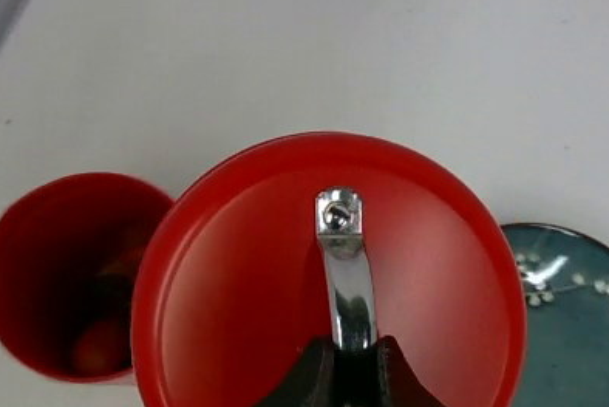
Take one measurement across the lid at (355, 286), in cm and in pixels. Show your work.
Actual span ~ 10.6 cm
Opposite edges: (133, 297), (519, 279)
Span in the image = sqrt((519 - 133)**2 + (297 - 279)**2) = 386 px
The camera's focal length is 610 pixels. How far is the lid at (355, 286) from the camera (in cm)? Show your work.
Distance = focal length * actual span / span in the image = 610 * 10.6 / 386 = 16.8 cm
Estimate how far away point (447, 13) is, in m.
0.496
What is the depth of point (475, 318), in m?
0.167
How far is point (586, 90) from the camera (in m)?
0.490
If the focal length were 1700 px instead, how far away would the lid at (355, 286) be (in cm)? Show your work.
Distance = focal length * actual span / span in the image = 1700 * 10.6 / 386 = 46.7 cm
